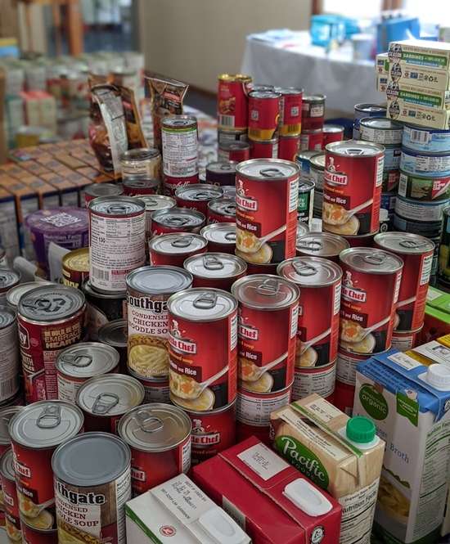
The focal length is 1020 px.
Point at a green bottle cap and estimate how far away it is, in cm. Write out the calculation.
Position in the image: (360, 429)
Edges: (347, 424), (374, 435)
Size in the image = √((374 − 347)² + (435 − 424)²) = 29 px
Actual size ≈ 3.2 cm
Distance = focal length × actual size / size in the image = 1020 × 3.2 / 29 = 112.6 cm
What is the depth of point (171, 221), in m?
1.39
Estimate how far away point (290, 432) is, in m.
1.14
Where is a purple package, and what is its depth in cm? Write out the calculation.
Position in the image: (57, 230)
Edges: (31, 239), (88, 220)
Size in the image = √((88 − 31)² + (239 − 220)²) = 60 px
Actual size ≈ 9.5 cm
Distance = focal length × actual size / size in the image = 1020 × 9.5 / 60 = 161.5 cm
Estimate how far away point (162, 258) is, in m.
1.28
